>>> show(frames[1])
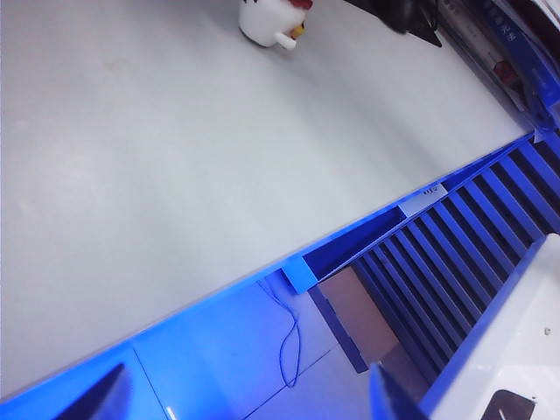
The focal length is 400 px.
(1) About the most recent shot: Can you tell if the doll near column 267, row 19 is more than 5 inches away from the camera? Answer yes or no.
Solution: Yes.
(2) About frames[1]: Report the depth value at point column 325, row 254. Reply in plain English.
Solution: Around 44.0 inches.
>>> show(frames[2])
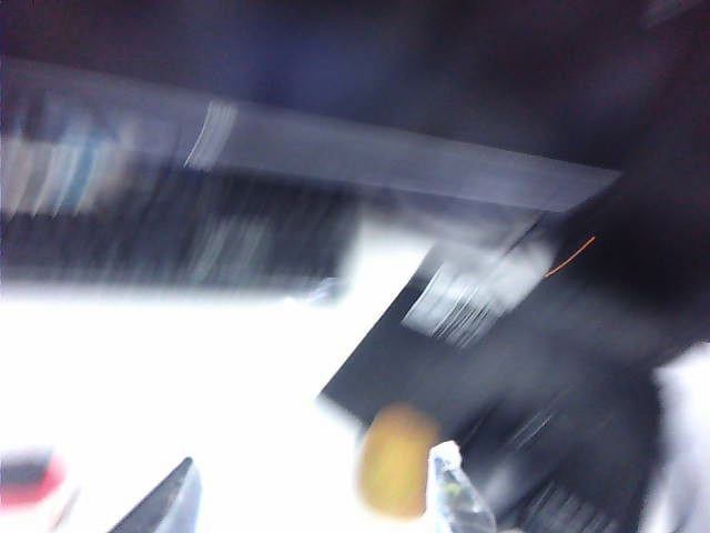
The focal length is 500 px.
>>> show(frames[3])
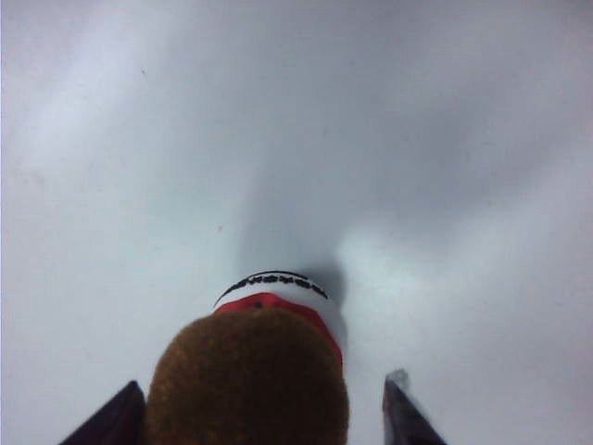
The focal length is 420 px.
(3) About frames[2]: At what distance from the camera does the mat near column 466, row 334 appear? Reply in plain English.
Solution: The camera is 17.9 inches from the mat near column 466, row 334.
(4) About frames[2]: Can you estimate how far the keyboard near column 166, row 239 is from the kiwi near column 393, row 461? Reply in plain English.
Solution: Close to 11.0 inches.
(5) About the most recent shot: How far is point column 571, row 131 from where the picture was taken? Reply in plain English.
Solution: About 6.2 inches from the camera.
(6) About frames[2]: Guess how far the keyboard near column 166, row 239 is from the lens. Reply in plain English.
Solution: 17.9 inches or so.
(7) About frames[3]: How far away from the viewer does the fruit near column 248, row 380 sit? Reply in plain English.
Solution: I'd say 3.2 inches.
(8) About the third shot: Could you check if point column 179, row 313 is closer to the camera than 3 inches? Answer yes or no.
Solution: No.
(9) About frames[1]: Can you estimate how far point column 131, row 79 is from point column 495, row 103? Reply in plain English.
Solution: It's about 20.8 inches.
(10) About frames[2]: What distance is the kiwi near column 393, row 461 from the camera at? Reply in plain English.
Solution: 12.5 inches or so.
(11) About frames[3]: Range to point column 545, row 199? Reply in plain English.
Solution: It's about 6.5 inches away.
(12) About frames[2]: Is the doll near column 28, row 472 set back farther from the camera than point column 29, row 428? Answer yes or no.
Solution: No.
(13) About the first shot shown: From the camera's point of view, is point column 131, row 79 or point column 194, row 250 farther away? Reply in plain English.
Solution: Point column 131, row 79 lies farther out.
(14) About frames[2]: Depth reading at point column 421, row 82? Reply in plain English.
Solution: Its depth is about 15.7 inches.
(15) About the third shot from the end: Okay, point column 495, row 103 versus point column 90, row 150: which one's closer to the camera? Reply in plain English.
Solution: Point column 90, row 150.
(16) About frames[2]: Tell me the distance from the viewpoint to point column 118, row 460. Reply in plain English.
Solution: I'd say 13.7 inches.
